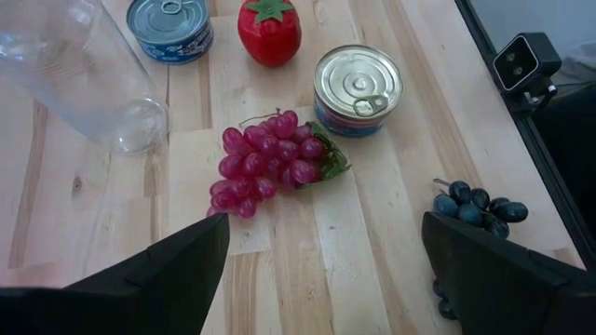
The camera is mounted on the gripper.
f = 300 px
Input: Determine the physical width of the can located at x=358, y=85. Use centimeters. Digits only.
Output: 8.3
